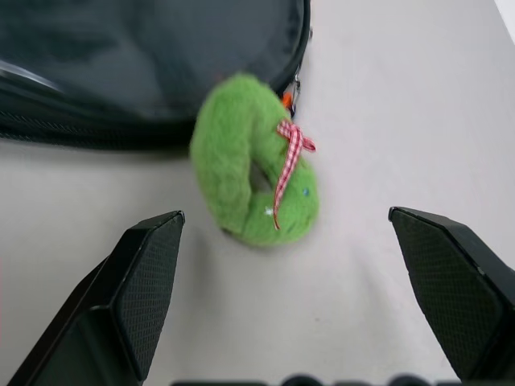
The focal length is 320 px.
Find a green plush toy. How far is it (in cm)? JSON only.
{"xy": [244, 129], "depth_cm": 12.4}
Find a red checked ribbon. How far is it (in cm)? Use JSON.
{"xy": [290, 132], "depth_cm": 14.0}
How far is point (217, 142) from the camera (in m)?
0.119
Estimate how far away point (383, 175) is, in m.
0.212
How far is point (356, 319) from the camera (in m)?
0.165
